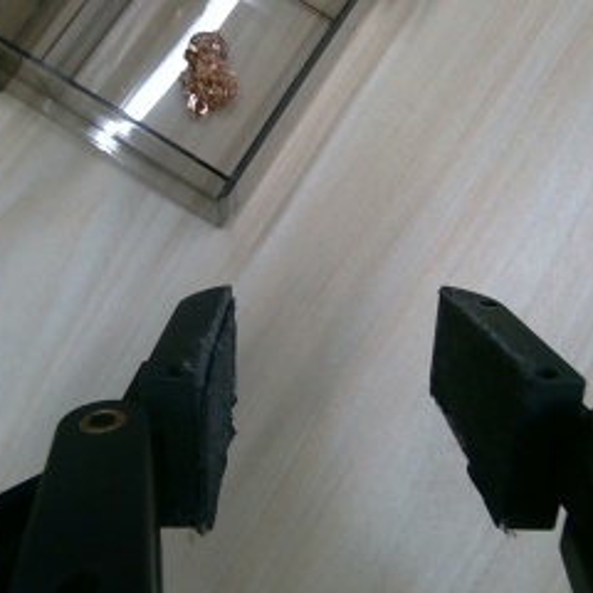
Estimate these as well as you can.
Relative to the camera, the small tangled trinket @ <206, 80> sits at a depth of 17 centimeters.
